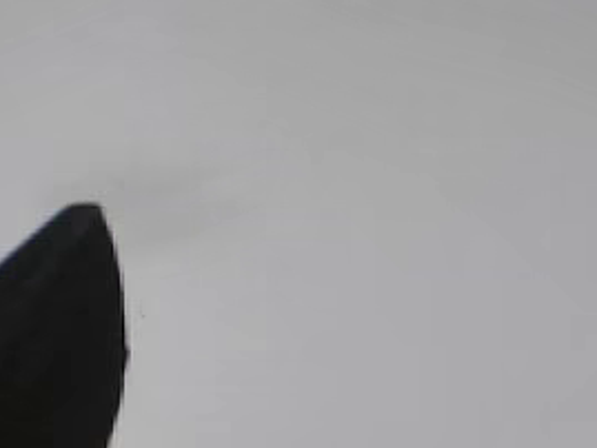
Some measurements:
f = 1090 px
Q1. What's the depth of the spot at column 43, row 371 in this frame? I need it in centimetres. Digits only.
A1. 10.1

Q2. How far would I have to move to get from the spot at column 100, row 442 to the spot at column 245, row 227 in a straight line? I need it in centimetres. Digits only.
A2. 23.3

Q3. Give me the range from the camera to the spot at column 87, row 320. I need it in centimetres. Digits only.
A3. 11.1

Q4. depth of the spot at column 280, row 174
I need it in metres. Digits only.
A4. 0.359

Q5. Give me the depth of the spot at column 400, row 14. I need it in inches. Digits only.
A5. 15.2

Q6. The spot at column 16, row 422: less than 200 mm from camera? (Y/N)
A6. Y

